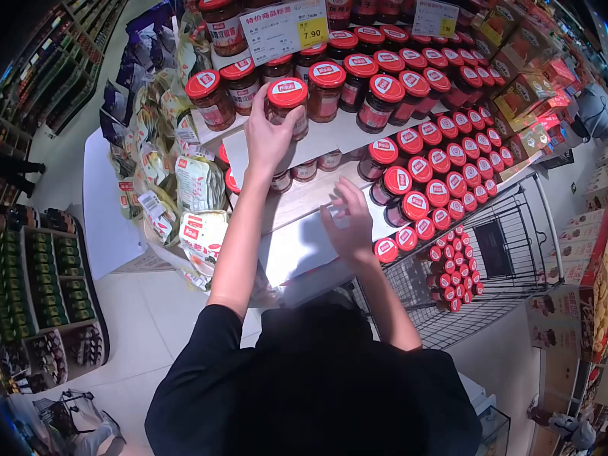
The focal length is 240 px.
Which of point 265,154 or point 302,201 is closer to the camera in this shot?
point 265,154

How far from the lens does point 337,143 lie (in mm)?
443

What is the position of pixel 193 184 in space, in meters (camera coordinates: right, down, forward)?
(-0.231, -0.091, 0.445)

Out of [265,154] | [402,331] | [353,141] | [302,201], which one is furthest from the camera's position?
[302,201]

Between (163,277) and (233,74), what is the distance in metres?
1.443

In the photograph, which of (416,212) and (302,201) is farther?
(302,201)

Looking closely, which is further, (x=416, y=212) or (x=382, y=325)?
(x=416, y=212)

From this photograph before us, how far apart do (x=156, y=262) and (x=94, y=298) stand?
105.7 centimetres

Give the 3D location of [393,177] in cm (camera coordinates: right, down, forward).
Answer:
(19.1, -10.9, 46.9)

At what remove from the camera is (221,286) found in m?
0.360

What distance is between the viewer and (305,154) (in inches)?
17.56

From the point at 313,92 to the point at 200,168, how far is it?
0.261 metres

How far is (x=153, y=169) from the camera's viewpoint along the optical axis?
0.441 meters

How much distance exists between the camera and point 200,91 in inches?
12.44

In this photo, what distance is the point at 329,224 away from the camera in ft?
1.253

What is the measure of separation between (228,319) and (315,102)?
0.414m

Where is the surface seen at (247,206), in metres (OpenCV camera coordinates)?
(-0.087, -0.034, 0.352)

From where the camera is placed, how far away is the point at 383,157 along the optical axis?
451mm

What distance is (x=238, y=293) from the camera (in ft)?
1.210

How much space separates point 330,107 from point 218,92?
0.700 ft

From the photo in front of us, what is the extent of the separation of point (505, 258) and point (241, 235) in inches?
41.45

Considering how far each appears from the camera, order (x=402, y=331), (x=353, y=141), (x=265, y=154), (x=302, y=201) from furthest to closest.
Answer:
(x=302, y=201)
(x=353, y=141)
(x=402, y=331)
(x=265, y=154)

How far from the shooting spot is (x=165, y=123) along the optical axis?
51.4 cm
